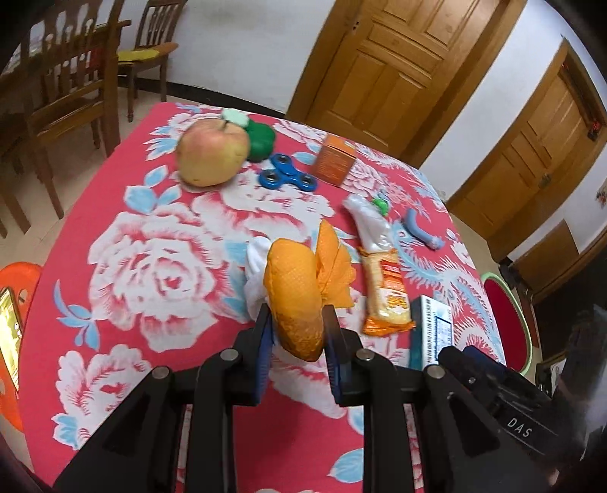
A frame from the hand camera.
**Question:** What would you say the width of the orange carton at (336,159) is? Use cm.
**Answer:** 4.4

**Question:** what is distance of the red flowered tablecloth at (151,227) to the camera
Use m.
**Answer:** 0.174

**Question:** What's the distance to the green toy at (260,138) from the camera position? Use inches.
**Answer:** 10.4

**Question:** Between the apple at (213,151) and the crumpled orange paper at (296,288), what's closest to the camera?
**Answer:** crumpled orange paper

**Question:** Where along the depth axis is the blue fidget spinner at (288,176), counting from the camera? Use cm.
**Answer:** 26.2

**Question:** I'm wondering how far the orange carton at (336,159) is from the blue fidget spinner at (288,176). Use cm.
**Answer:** 6.2

